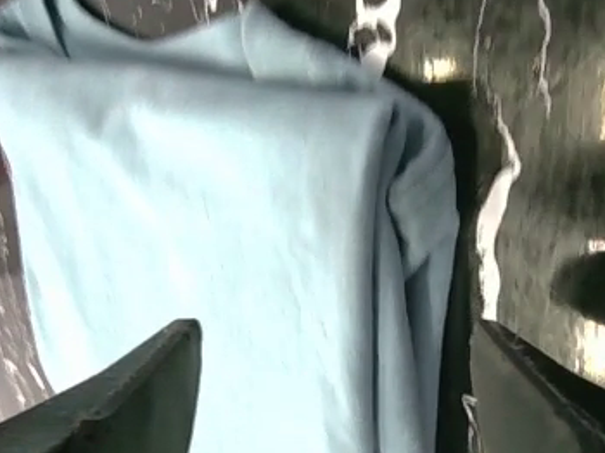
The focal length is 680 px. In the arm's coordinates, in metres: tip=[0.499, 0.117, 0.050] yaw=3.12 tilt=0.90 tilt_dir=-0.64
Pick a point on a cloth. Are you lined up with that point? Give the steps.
Cloth: pixel (222, 175)
Where the gripper would land if it went straight down: (416, 291)
Error right in the image: about -0.062 m
Error up in the image: about 0.019 m
Image right, in the arm's axes = (cos(yaw), sin(yaw)) = (cos(3.12), sin(3.12)) = (-1.000, 0.022)
Image up, in the arm's axes = (-sin(yaw), cos(yaw)) = (-0.022, -1.000)
Move = error right * image right + error up * image up = -0.062 * (-1.000, 0.022) + 0.019 * (-0.022, -1.000) = (0.062, -0.020) m
Goal = tip + move = (0.499, 0.117) + (0.062, -0.020) = (0.561, 0.097) m
Distance to move = sqrt(0.062^2 + (-0.020)^2) = 0.065 m
Lined up (within 0.02 m)? 0.065 >= 0.02, so no
